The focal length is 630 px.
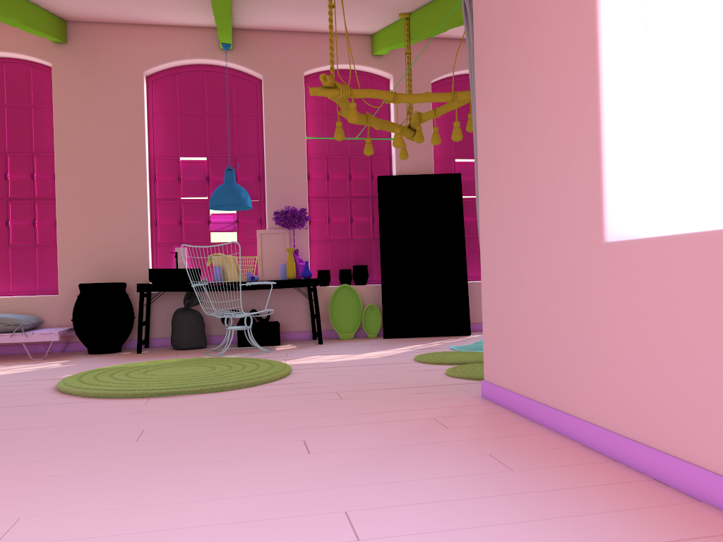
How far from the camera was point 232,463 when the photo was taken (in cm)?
277

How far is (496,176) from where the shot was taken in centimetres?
380

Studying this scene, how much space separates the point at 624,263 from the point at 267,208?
624 cm

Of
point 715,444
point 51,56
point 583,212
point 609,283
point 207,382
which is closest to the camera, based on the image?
point 715,444

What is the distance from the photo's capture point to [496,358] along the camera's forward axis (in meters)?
3.89

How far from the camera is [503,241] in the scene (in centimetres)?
373

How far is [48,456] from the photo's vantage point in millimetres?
2981

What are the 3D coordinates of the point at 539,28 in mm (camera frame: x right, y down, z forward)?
(912, -1283, 3216)

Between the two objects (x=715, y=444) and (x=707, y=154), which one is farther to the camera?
(x=707, y=154)

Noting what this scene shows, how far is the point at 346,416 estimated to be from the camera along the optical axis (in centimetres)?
363

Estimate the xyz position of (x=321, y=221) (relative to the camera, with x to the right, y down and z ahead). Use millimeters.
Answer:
(-550, -786, 8635)

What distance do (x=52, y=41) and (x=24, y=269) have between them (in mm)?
2836

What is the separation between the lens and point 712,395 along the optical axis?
210 cm

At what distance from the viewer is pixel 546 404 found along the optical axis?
326 cm

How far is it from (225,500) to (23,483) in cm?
93

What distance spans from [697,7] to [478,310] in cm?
620

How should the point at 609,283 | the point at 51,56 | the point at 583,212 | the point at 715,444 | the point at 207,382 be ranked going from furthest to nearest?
the point at 51,56 → the point at 207,382 → the point at 583,212 → the point at 609,283 → the point at 715,444

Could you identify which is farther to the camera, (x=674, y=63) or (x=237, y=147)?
(x=237, y=147)

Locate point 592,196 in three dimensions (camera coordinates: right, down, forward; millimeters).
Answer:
(1025, -362, 2777)

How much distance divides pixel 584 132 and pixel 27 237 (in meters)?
7.29

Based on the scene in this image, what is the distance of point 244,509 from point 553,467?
4.12ft

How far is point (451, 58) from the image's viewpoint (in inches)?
346
